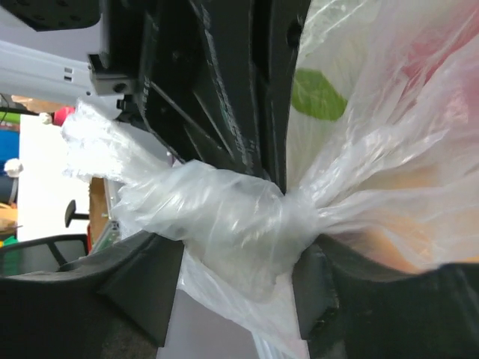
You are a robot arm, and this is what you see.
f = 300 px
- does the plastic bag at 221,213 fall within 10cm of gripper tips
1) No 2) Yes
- 2
